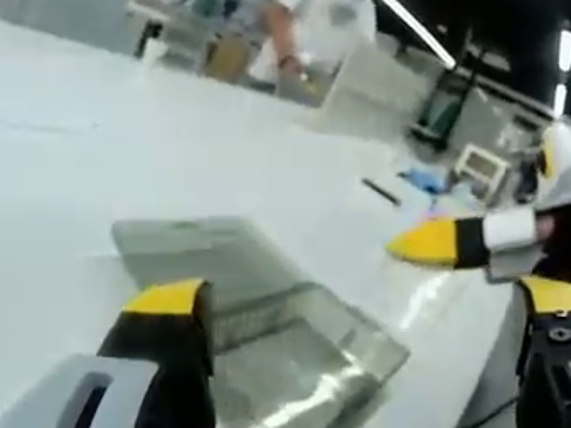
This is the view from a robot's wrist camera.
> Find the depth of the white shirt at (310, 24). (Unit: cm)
Close to 151.1 cm.
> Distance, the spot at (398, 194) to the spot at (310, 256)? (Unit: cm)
That's roughly 52.3 cm.
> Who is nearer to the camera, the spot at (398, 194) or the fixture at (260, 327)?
the fixture at (260, 327)
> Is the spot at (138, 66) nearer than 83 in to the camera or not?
yes
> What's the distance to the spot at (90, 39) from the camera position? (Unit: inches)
39.5 in from the camera.
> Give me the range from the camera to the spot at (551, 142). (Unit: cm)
20.8 cm, roughly.
